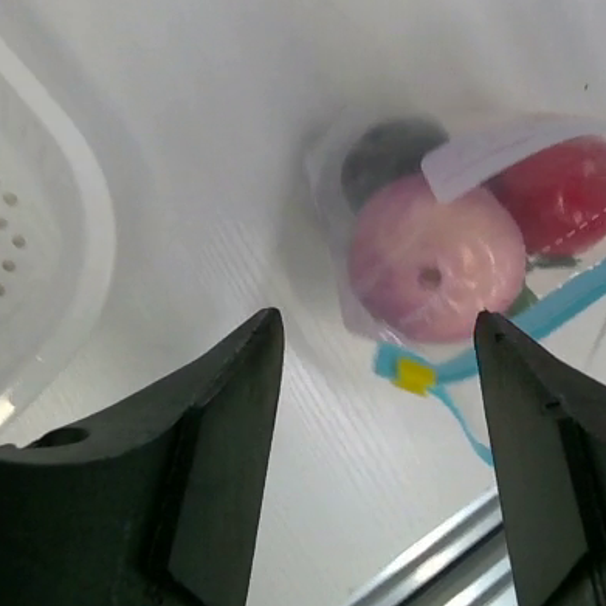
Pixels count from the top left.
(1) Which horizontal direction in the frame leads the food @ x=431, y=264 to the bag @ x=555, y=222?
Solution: right
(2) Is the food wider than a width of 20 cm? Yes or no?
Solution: no
